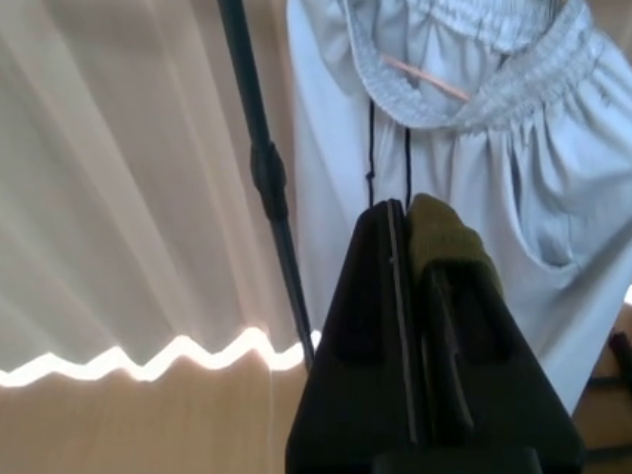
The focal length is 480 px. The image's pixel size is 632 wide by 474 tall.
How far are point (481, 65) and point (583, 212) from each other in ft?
0.466

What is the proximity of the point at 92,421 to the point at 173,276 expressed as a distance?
451mm

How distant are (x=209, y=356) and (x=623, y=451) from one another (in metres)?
0.980

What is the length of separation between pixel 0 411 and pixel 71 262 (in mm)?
535

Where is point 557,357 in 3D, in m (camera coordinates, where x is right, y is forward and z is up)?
(0.222, 0.424, -0.111)

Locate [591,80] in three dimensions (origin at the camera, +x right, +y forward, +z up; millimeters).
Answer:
(183, 304, 104)

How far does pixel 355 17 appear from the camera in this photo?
432mm

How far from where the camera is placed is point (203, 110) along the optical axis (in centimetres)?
70.5

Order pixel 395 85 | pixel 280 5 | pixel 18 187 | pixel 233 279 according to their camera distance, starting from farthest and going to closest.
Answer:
pixel 233 279 > pixel 18 187 > pixel 280 5 > pixel 395 85

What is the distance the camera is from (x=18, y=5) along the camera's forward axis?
604 millimetres

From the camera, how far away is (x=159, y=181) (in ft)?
2.671

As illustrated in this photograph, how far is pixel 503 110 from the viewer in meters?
0.338

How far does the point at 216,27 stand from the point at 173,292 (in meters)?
0.611

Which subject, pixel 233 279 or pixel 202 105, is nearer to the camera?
pixel 202 105

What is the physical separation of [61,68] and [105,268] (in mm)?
435

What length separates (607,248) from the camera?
0.356m

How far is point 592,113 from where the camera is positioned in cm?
30.4

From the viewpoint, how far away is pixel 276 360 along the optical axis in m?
1.222

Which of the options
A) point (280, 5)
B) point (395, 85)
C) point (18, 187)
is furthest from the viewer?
point (18, 187)

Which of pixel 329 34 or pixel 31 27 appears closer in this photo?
pixel 329 34

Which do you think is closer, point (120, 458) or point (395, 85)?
point (395, 85)

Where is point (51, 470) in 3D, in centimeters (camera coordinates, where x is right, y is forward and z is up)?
(-57.5, 111.9, -51.1)

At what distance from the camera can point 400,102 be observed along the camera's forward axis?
417mm
